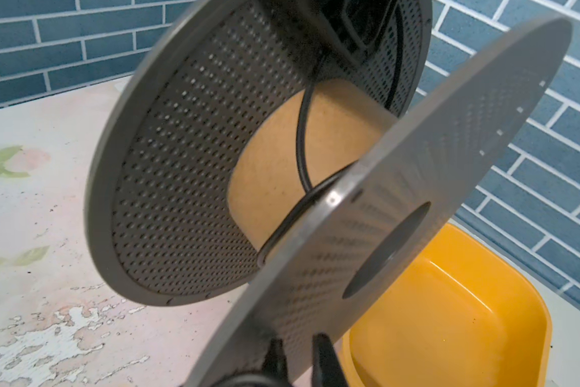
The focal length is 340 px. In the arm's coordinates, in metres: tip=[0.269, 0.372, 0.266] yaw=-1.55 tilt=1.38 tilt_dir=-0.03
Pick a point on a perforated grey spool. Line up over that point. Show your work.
Perforated grey spool: pixel (228, 64)
Spot straight below the gripper: below the picture
Gap right in the picture ~ -0.032 m
Gap up in the picture ~ 0.065 m
Picture right, in the arm's axes = (cos(yaw), sin(yaw)) = (cos(-1.55), sin(-1.55)) = (0.021, -1.000)
Picture up, in the arm's axes = (-sin(yaw), cos(yaw)) = (1.000, 0.021)
Move = gap right * picture right + gap up * picture up = -0.032 * (0.021, -1.000) + 0.065 * (1.000, 0.021) = (0.064, 0.033) m
New position = tip + move = (0.269, 0.372) + (0.064, 0.033) = (0.333, 0.405) m
Length of the move = sqrt(0.064**2 + 0.033**2) = 0.072 m
Lined up to begin with (within 0.02 m)? 0.072 >= 0.02, so no
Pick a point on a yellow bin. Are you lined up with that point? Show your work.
Yellow bin: pixel (447, 349)
Spot straight below the gripper: below the picture
Gap right in the picture ~ 0.235 m
Gap up in the picture ~ 0.131 m
Picture right, in the arm's axes = (cos(yaw), sin(yaw)) = (cos(-1.55), sin(-1.55)) = (0.021, -1.000)
Picture up, in the arm's axes = (-sin(yaw), cos(yaw)) = (1.000, 0.021)
Move = gap right * picture right + gap up * picture up = 0.235 * (0.021, -1.000) + 0.131 * (1.000, 0.021) = (0.136, -0.232) m
New position = tip + move = (0.269, 0.372) + (0.136, -0.232) = (0.405, 0.140) m
Length of the move = sqrt(0.136**2 + (-0.232)**2) = 0.269 m
Lined up (within 0.02 m)? 0.269 >= 0.02, so no
